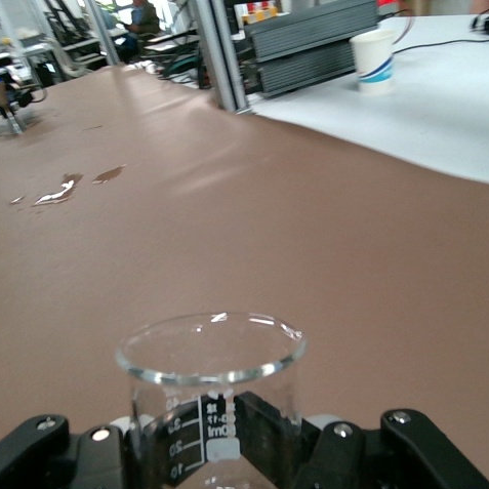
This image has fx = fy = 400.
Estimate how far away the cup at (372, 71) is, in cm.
61.6
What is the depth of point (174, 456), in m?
0.098
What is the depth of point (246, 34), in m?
0.730
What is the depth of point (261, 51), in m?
0.724
